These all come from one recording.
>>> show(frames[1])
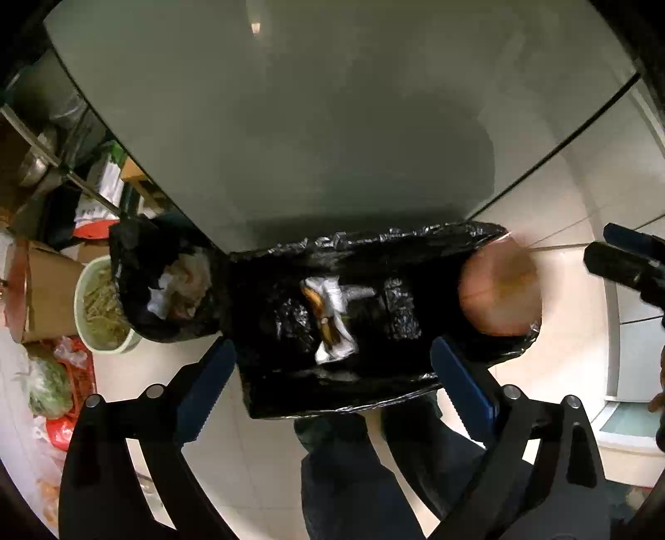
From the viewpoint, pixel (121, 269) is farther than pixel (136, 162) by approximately 0.221 metres.
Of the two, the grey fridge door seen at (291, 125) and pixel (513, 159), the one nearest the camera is the grey fridge door seen at (291, 125).
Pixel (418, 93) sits 0.114 metres from the camera.
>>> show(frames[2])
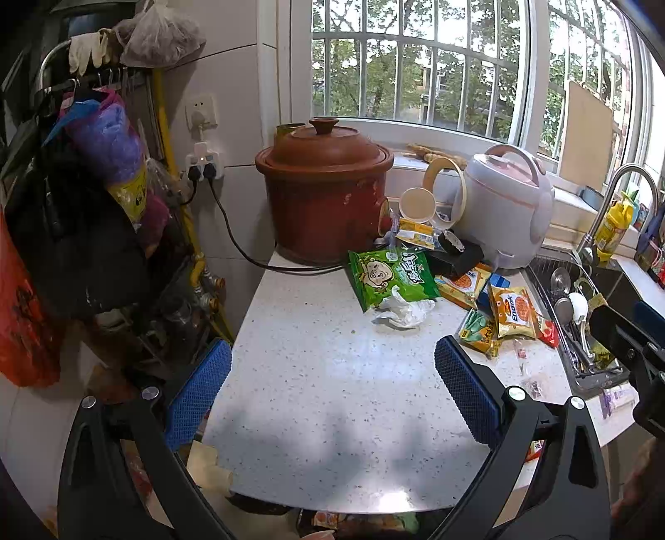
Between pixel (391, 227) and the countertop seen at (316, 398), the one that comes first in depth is the countertop seen at (316, 398).
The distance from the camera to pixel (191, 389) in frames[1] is 0.069 metres.
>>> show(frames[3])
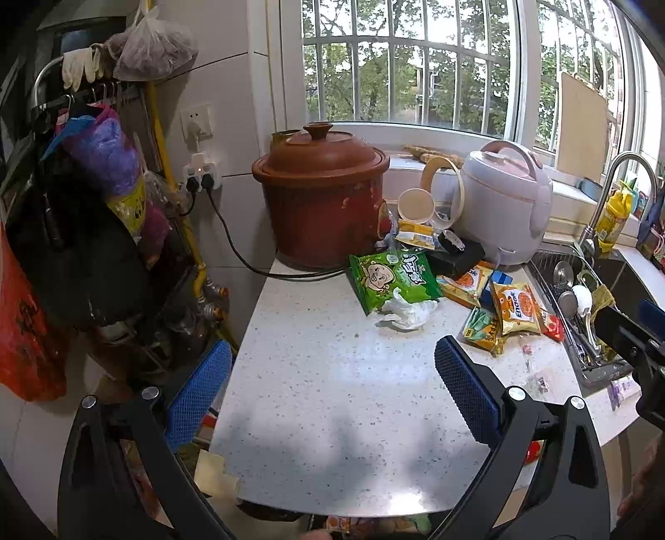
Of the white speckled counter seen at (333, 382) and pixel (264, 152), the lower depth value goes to the white speckled counter seen at (333, 382).
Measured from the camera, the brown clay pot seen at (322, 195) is 0.355 metres away.
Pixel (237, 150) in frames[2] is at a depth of 0.538 metres.
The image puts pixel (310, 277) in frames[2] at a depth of 0.438 metres.
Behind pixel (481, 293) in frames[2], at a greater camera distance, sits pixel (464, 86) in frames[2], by 0.157 metres.
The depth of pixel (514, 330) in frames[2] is 0.304 metres.
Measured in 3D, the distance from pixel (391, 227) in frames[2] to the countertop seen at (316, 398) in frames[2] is 0.307 metres.
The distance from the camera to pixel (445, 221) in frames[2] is 0.484 metres.
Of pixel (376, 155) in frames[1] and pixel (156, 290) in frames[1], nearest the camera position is pixel (376, 155) in frames[1].
